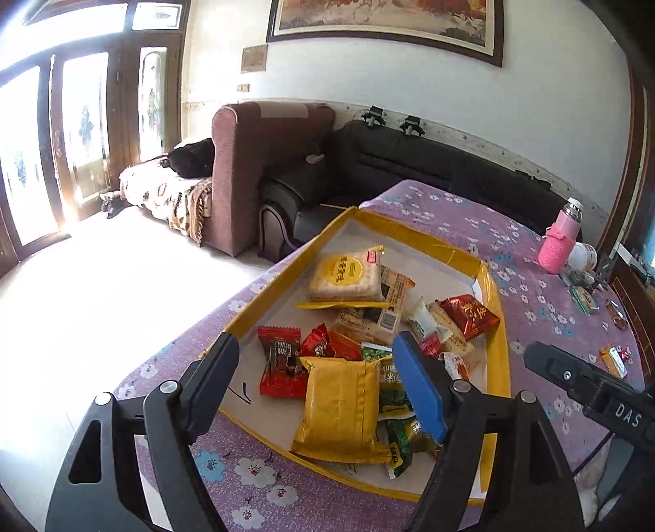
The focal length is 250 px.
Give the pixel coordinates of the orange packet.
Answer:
(613, 360)

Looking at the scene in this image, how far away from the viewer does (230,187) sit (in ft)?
3.944

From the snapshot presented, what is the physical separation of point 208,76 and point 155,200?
1.635m

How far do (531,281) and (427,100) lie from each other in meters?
1.541

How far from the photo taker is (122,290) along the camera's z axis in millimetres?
1173

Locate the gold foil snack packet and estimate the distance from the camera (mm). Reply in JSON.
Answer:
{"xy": [339, 409], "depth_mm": 136}

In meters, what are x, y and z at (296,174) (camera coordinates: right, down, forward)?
(-0.105, -0.518, 1.328)

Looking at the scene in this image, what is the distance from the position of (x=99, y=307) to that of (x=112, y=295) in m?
0.116

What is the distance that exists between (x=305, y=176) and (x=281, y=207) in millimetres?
225

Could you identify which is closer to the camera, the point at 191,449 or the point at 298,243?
the point at 191,449

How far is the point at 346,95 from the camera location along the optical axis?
1557 mm

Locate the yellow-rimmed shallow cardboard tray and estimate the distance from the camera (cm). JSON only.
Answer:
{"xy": [499, 332], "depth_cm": 20.7}

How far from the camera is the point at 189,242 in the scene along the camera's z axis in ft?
5.193

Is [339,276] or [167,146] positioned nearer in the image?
[339,276]

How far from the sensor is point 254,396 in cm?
16.6

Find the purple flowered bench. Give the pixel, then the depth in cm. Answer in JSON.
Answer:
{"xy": [532, 245], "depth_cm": 49.1}

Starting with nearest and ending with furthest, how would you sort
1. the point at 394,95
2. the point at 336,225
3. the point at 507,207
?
the point at 336,225 → the point at 507,207 → the point at 394,95

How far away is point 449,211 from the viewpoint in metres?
0.564

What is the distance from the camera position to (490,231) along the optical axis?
510 millimetres

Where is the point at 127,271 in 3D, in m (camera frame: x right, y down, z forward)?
(-1.208, 0.015, 1.301)

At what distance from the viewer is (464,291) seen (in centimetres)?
30.7
